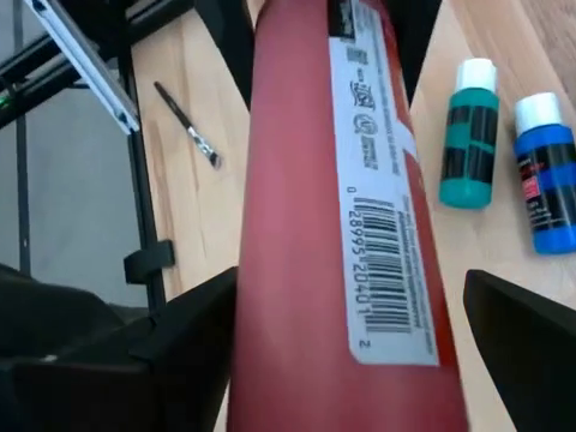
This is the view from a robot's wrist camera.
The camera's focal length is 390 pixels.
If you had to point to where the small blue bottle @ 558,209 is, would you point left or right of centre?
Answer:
right
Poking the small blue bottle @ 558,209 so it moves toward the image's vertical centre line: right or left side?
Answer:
right
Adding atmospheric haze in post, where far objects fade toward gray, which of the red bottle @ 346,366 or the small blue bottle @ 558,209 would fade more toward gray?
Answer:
the small blue bottle
